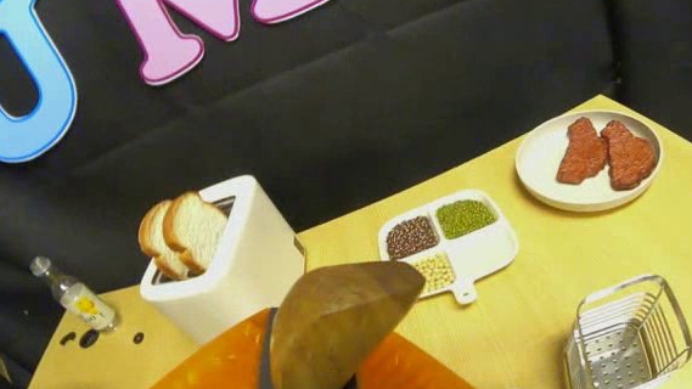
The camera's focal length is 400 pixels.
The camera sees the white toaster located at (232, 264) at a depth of 14.3 in.
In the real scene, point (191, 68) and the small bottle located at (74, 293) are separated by 17.9 in, point to point.
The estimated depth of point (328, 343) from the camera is 3.4 in.
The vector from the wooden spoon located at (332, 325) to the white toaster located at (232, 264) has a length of 11.9 in.
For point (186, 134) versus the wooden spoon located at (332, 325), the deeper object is point (186, 134).
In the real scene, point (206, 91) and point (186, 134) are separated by 3.3 in, point to point.
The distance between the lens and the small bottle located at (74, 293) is 19.6 in.
